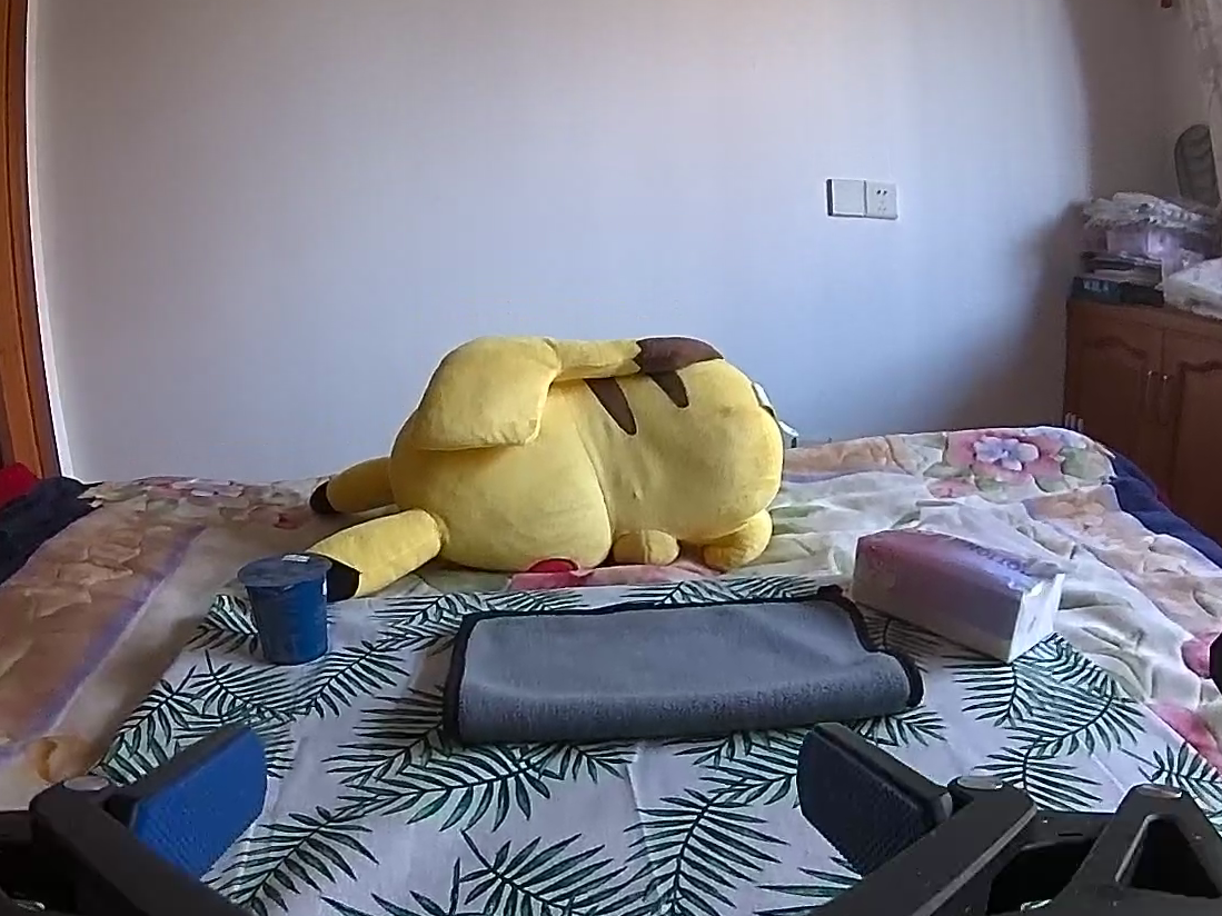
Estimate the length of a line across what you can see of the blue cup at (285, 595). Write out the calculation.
Actual size ≈ 7.9 cm
Edges: (285, 555), (285, 663)
Apparent size = 663 − 555 = 108 px
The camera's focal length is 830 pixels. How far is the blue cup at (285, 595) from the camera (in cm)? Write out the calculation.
Depth = focal length × actual size ÷ apparent size = 830 × 7.9 ÷ 108 = 60.7 cm
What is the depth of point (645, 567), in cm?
77.0
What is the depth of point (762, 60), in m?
1.558
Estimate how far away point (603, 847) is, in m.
0.383
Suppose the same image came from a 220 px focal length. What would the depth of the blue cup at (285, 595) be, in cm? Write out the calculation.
Depth = focal length × actual size ÷ apparent size = 220 × 7.9 ÷ 108 = 16.1 cm
